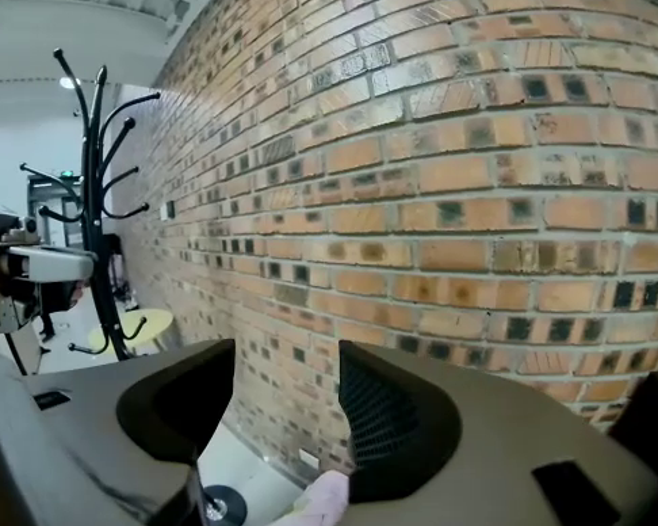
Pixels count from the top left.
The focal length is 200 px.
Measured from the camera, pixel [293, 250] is 50 cm away.
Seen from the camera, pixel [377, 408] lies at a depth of 7 cm.
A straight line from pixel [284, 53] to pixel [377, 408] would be 67 cm long.
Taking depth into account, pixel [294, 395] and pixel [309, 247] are 52 cm apart.
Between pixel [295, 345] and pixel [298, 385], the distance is 16 cm.
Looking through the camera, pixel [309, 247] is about 48 cm away.
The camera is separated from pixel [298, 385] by 62 cm.
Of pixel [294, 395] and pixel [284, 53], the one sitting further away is pixel [294, 395].
